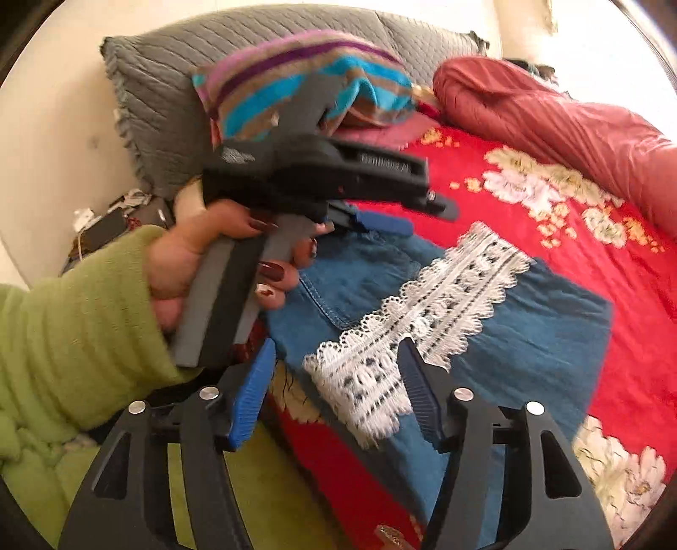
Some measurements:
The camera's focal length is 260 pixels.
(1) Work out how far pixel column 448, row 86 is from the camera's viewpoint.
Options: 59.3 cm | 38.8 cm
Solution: 59.3 cm
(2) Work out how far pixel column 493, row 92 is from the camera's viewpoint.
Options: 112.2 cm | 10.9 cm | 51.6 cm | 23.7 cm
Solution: 51.6 cm
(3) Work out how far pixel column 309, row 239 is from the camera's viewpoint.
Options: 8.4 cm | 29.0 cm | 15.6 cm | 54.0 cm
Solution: 15.6 cm
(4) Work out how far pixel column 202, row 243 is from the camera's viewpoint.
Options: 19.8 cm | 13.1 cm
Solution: 13.1 cm
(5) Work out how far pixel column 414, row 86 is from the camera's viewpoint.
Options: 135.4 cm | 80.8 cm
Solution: 80.8 cm
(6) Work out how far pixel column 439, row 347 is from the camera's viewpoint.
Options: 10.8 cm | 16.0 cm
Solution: 16.0 cm
